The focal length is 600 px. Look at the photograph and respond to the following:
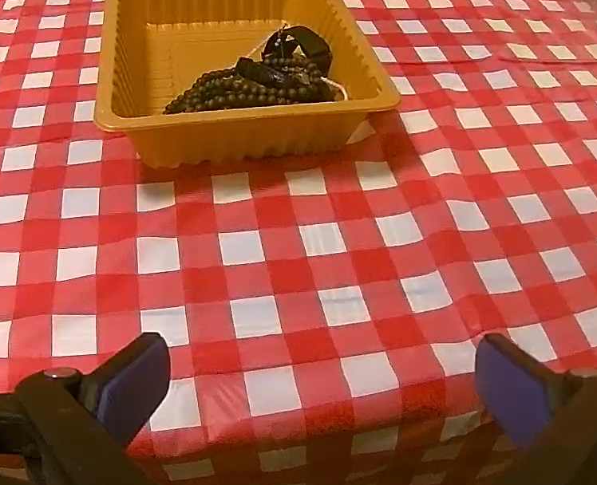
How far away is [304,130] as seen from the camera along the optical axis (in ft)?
1.395

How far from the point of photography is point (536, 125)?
49.9 cm

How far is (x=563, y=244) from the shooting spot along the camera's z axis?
16.00 inches

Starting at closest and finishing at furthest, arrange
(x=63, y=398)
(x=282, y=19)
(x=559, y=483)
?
(x=559, y=483) → (x=63, y=398) → (x=282, y=19)

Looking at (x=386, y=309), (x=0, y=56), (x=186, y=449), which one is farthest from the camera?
(x=0, y=56)

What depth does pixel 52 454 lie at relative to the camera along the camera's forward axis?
0.241 feet

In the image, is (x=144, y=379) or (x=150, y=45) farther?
(x=150, y=45)

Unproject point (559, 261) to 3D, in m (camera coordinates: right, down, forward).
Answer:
(0.185, 0.015, 0.396)

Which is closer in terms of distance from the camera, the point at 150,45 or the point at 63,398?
the point at 63,398

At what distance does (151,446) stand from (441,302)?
0.196m

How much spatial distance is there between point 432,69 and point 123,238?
33.6 cm

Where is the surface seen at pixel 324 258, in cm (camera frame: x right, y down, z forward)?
(1.7, 1.1, 38.9)

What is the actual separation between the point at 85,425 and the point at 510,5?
0.713 m

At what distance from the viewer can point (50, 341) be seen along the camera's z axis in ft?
1.080

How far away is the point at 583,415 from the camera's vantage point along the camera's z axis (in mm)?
80

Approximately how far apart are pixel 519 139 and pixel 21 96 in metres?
0.441

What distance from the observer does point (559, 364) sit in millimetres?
340

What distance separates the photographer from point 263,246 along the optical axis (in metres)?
0.392

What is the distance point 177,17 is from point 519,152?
35.7 cm

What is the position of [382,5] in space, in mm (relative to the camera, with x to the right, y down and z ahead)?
(93, -263, 623)

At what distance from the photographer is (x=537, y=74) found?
554mm

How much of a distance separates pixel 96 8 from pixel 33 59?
11.0cm

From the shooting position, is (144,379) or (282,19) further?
(282,19)
